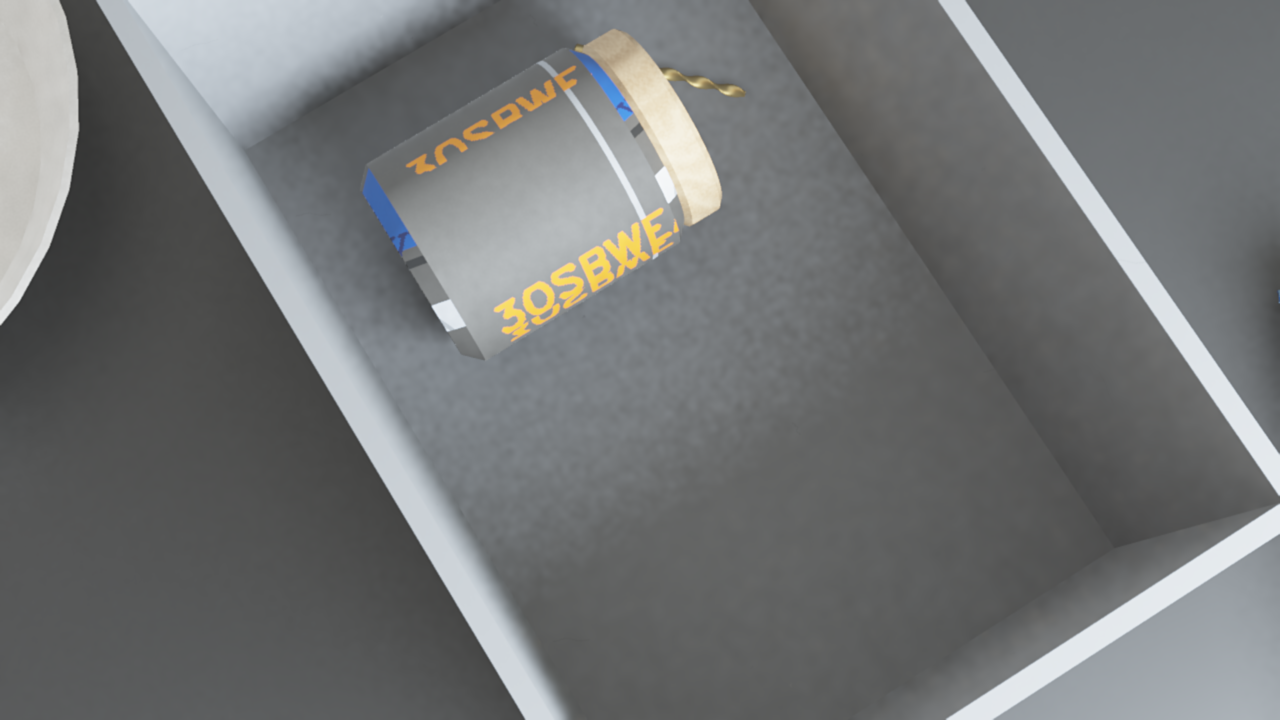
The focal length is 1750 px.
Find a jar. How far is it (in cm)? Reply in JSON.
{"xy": [543, 191], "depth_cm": 56.0}
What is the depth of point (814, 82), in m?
0.632
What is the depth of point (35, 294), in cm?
63.6
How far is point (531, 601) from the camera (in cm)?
61.3
